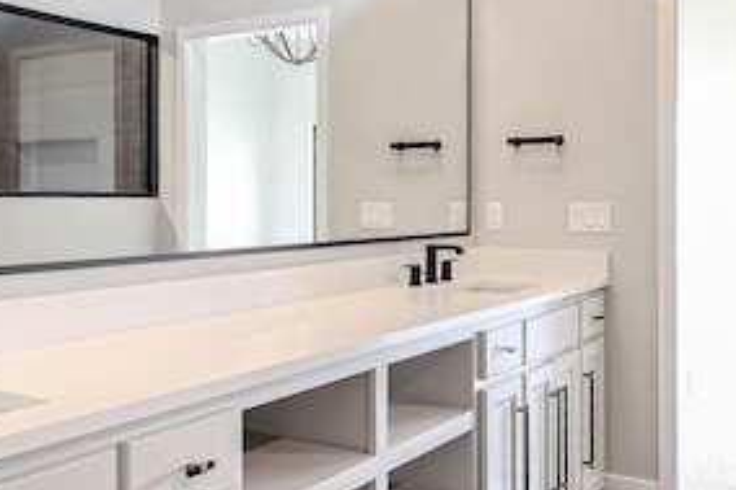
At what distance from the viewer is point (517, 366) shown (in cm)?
291

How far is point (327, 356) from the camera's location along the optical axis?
196 cm

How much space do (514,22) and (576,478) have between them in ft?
5.98

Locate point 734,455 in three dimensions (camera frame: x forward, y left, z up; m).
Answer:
(4.58, -1.70, -0.97)

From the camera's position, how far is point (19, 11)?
191 centimetres

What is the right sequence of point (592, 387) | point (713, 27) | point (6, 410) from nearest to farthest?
1. point (6, 410)
2. point (592, 387)
3. point (713, 27)

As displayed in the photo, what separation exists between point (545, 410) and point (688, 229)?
2781 millimetres

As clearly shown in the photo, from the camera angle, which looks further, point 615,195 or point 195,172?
point 615,195

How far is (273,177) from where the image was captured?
277cm

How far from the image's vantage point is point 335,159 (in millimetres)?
3064

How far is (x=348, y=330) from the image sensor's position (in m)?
2.24

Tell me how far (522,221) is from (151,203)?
1990mm

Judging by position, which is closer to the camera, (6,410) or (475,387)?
(6,410)

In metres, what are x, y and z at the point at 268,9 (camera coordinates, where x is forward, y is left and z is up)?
(2.72, 0.31, 0.73)

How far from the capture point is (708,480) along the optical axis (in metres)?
4.19

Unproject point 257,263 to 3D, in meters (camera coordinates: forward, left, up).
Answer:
(2.71, 0.33, -0.05)

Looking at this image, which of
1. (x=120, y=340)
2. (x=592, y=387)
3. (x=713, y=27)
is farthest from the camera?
(x=713, y=27)

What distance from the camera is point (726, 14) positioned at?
19.9 feet

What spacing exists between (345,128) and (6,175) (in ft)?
4.72

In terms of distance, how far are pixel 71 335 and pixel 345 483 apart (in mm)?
704

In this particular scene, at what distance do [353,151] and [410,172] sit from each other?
37cm

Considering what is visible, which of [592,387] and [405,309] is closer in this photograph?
[405,309]

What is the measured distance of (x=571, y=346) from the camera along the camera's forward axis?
11.1 ft
